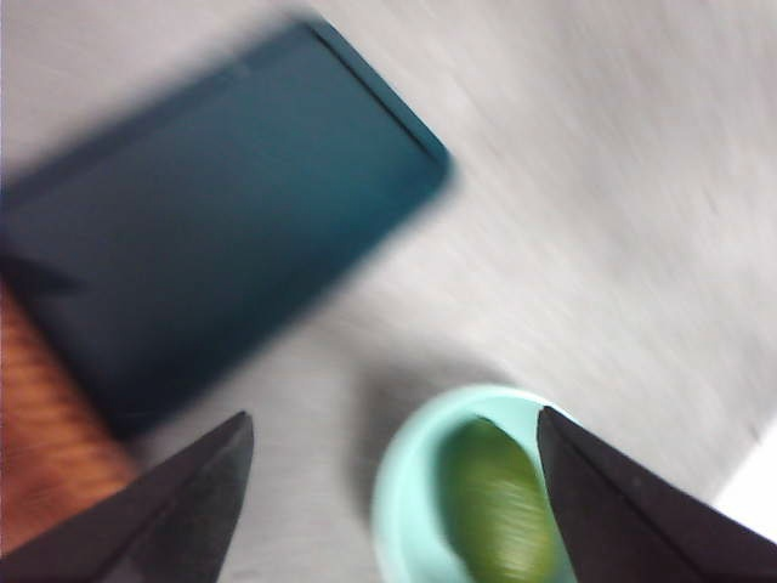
Tool tip moves 30 cm along its heading. Still short of the teal bowl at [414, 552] afterwards? Reply YES or NO.
Answer:
NO
What side-to-side motion aligns the claw with the teal bowl?
Answer:
Right 0.8 cm
